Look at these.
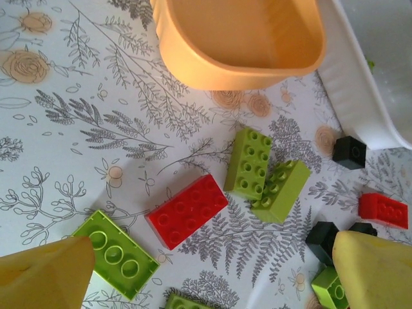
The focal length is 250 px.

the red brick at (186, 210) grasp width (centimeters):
3.2
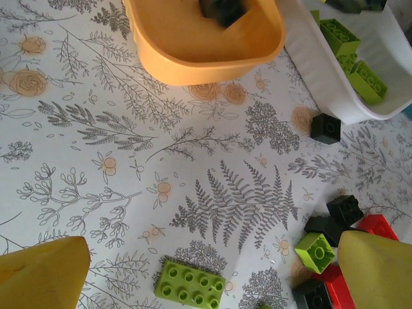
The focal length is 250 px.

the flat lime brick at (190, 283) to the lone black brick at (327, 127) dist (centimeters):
24.8
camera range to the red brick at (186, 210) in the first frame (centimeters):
20.0
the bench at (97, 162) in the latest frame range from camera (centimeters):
23.8
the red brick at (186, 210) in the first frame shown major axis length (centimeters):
6.3
